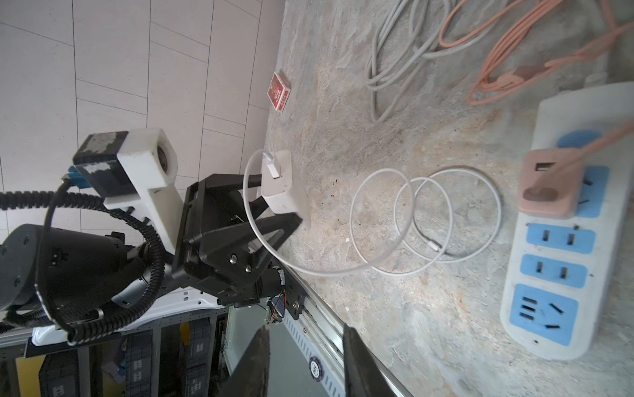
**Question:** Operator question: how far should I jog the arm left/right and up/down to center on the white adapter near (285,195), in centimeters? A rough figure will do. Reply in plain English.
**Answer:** The sideways and vertical offset from the gripper's axis to the white adapter near (285,195) is 2 centimeters to the left and 2 centimeters up.

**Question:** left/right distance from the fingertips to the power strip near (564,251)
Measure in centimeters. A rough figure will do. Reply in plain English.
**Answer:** With respect to the gripper tips, the lateral displacement of the power strip near (564,251) is 20 centimeters to the right.

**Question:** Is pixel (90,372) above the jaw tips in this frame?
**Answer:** No.

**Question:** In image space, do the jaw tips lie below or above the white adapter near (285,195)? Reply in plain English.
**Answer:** In the camera image, the jaw tips are below the white adapter near (285,195).

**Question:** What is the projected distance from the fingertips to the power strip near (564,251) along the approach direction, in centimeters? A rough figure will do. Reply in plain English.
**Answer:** The approach depth from the fingertips to the power strip near (564,251) is about 8 centimeters.

